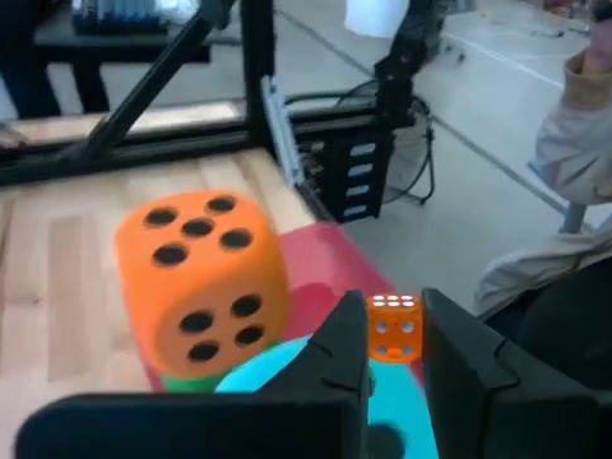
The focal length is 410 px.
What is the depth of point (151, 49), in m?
0.768
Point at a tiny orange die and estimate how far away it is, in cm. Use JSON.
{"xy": [394, 328], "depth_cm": 9.6}
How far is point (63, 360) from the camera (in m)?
0.324
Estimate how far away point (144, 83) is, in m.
0.500
